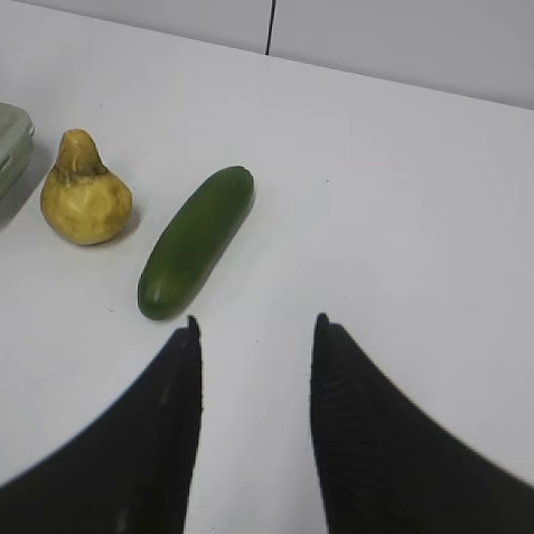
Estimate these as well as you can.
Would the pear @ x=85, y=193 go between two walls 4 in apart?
yes
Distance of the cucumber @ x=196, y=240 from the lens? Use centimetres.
43.0 cm or so.
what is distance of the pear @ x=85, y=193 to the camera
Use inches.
Estimated at 16.7 in.
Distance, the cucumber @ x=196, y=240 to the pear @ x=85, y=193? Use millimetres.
92 mm
